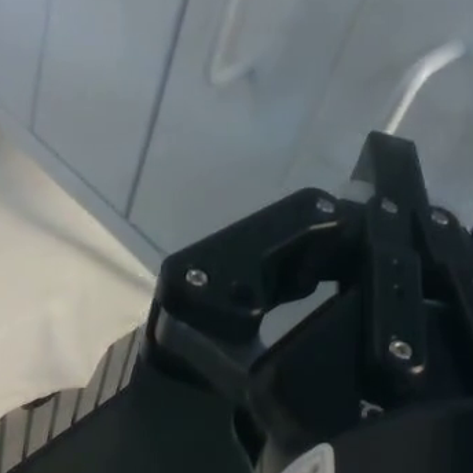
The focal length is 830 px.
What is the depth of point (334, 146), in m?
0.333
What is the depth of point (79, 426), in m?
1.159
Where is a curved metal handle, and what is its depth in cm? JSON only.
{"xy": [450, 52], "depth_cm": 28.3}
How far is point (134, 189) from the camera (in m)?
0.434
